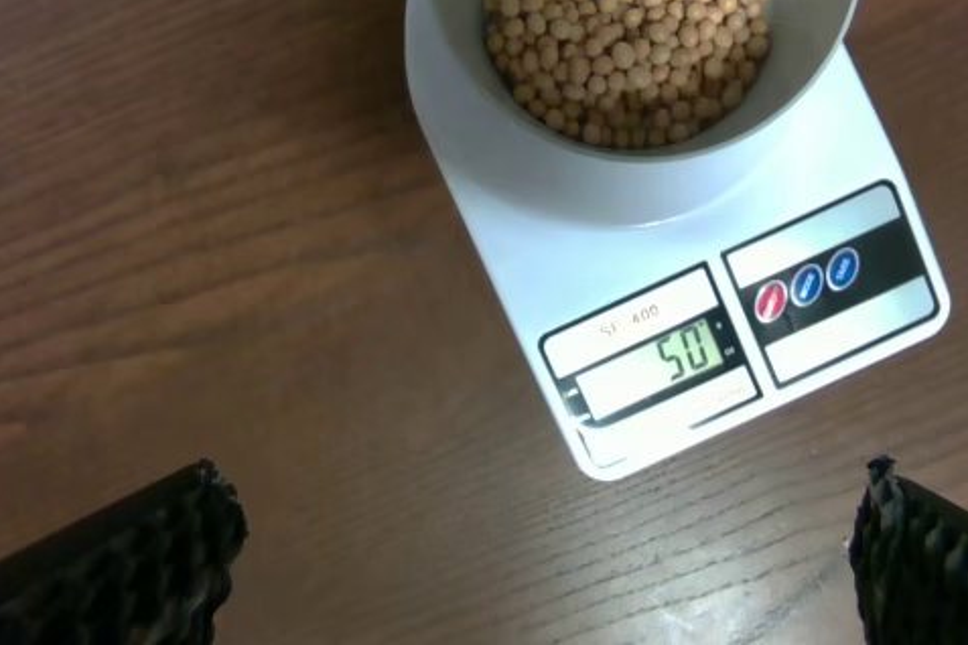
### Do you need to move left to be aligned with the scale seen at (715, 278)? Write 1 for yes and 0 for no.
0

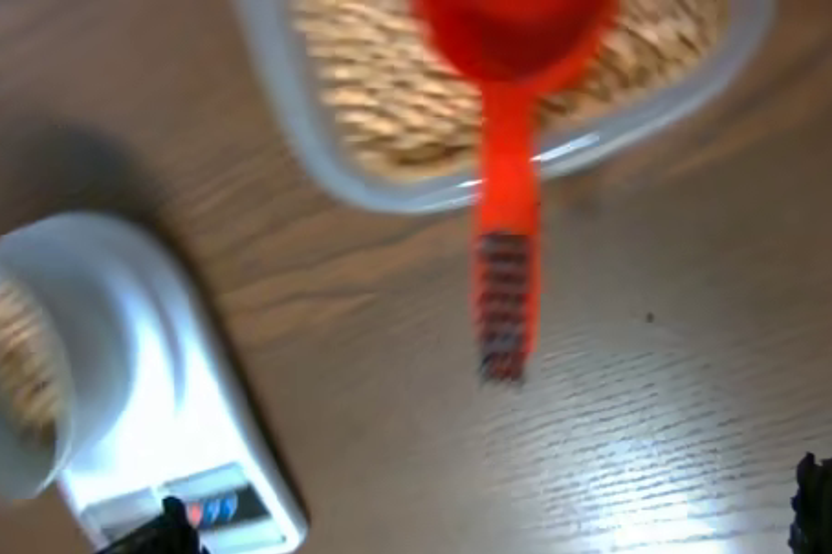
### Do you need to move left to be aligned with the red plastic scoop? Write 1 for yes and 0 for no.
0

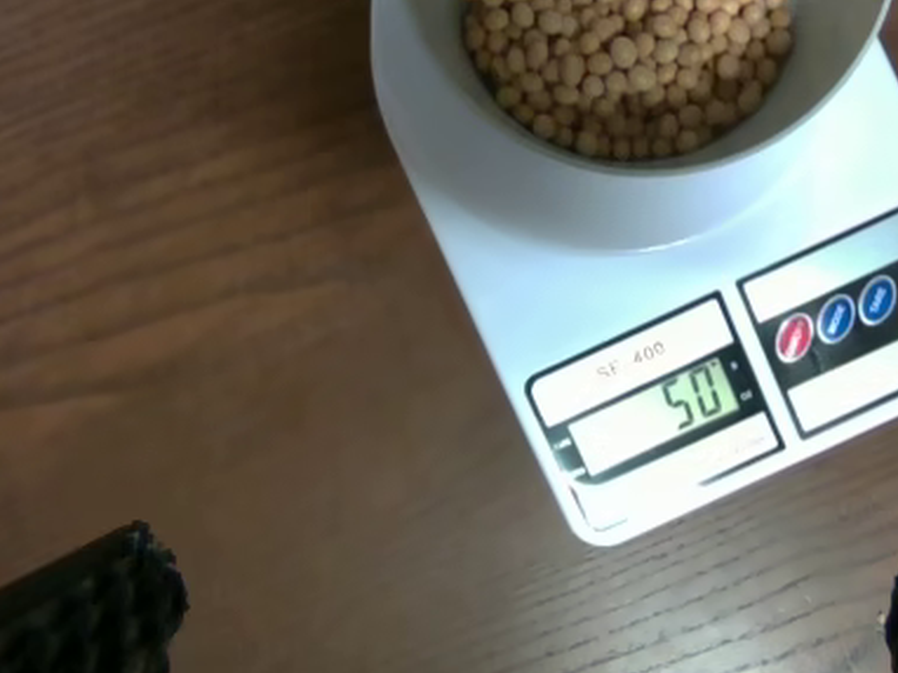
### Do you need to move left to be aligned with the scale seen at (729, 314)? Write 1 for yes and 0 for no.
0

